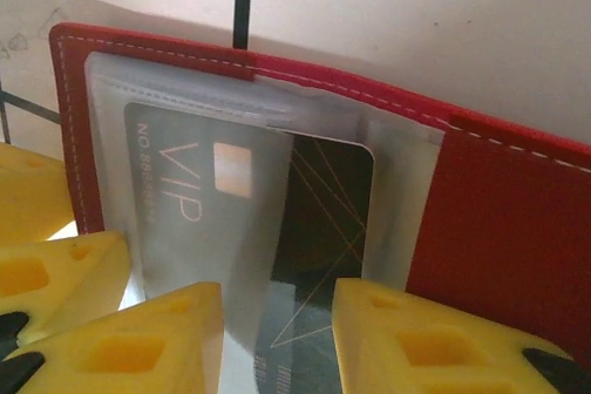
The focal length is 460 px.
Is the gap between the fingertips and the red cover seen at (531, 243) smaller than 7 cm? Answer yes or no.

yes

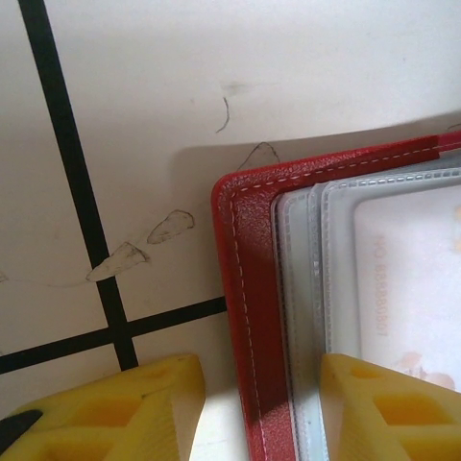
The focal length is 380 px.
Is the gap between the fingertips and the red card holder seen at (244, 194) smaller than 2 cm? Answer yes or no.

no

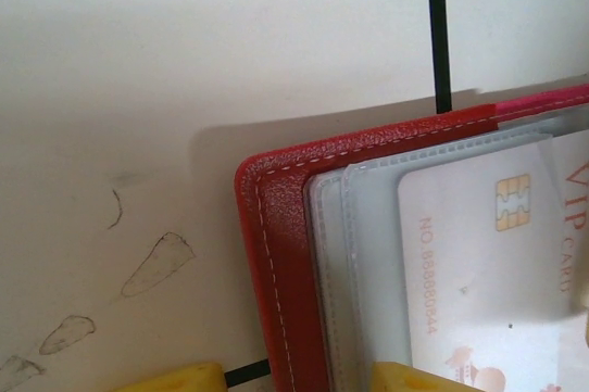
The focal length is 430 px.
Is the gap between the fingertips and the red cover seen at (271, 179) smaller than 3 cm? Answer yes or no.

no

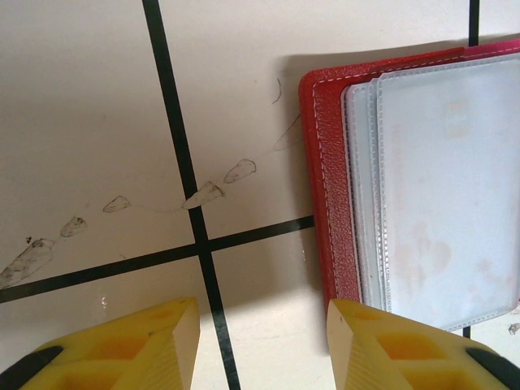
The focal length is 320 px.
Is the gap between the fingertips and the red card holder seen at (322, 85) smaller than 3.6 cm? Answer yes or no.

no

